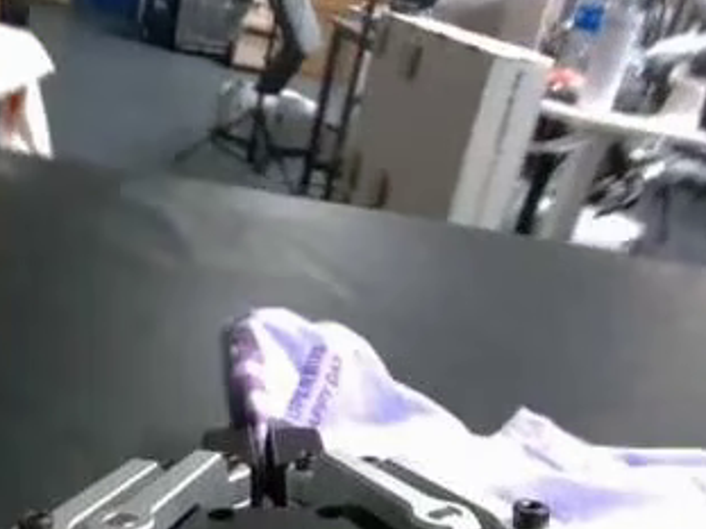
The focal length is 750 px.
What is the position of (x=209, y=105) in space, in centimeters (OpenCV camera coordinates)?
(-86.4, -95.4, 440.4)

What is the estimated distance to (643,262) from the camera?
67.2 centimetres

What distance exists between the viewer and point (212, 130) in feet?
11.722

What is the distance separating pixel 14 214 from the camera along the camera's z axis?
44.2cm

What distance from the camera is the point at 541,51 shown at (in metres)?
2.406

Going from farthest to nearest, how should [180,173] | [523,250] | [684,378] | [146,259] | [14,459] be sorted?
[180,173]
[523,250]
[684,378]
[146,259]
[14,459]

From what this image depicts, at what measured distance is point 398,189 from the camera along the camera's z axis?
1658 mm

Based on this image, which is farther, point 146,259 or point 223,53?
point 223,53

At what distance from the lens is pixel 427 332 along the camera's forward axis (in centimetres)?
44.3

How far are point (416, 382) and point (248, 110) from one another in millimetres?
3432

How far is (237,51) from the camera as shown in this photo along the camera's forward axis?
18.531 ft

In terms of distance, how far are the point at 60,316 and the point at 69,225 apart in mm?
115

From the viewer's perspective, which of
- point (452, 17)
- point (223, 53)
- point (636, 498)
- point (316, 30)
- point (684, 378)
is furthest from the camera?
point (223, 53)

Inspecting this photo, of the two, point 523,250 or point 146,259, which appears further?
point 523,250

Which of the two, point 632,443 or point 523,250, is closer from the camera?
point 632,443

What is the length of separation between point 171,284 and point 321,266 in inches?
4.42

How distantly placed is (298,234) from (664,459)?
0.889 ft

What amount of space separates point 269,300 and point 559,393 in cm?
16.4

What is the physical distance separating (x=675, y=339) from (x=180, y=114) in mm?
3779

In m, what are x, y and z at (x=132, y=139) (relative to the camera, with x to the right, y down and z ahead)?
(-1.040, -0.590, 3.406)

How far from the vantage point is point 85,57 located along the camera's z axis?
4805 millimetres

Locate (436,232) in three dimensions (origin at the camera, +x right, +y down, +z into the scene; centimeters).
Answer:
(6.4, -2.5, 60.9)

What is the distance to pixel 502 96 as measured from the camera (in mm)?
1344
